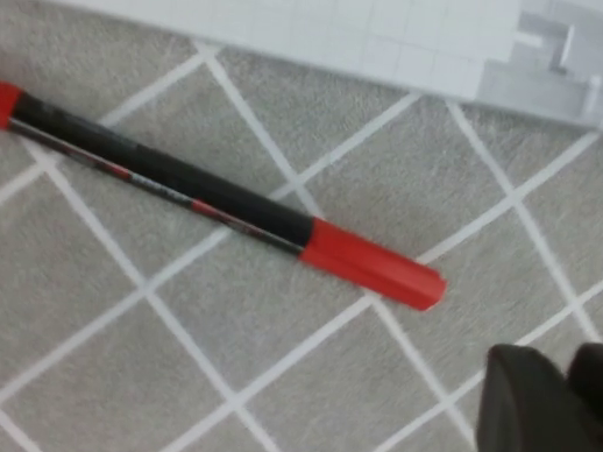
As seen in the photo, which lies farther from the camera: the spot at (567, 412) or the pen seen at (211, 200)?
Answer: The pen seen at (211, 200) is deeper.
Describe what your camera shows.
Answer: A black and red marker lies on a grey surface crossed by pale lines, with part of a white and grey object along the top edge and a dark gripper part in the lower right corner.
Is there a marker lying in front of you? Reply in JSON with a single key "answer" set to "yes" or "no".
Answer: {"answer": "yes"}
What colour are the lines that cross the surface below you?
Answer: White or light grey
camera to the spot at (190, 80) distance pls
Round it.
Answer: I'd say 7 inches.
